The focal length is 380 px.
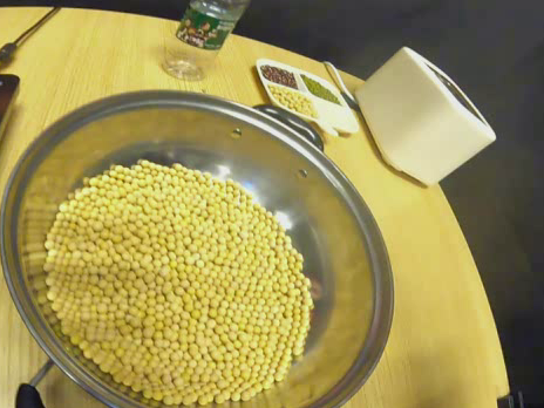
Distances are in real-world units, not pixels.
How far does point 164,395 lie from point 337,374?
0.11 meters

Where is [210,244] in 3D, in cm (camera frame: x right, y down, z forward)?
(-4.5, 3.4, 27.3)

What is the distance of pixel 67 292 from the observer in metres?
0.19

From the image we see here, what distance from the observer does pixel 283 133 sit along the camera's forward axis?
0.32 m

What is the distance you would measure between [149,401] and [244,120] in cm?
24.8

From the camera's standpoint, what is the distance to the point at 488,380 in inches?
15.17

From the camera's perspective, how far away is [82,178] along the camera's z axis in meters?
0.24

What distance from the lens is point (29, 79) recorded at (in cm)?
33.9

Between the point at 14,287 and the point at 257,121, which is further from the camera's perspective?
the point at 257,121

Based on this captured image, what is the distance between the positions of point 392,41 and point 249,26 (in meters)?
0.31

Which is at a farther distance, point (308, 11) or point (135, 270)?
point (308, 11)

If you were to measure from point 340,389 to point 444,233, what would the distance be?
0.41 m

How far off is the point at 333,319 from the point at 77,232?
19.8cm

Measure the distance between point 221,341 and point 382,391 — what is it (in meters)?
0.17

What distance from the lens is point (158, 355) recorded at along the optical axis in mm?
194

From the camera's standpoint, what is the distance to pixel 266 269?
11.17 inches

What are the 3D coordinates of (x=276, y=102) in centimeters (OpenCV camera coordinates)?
(1.0, -15.2, 48.0)

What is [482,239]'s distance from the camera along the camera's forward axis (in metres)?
0.56

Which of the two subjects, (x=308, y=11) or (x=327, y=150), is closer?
(x=327, y=150)

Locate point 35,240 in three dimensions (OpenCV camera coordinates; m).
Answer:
(-0.139, 0.019, 0.190)

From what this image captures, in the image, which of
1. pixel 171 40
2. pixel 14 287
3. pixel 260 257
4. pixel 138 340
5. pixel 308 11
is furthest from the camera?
pixel 308 11

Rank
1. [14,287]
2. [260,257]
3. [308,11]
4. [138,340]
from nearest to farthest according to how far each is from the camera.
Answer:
[14,287] < [138,340] < [260,257] < [308,11]

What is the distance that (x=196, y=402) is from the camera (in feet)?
0.60
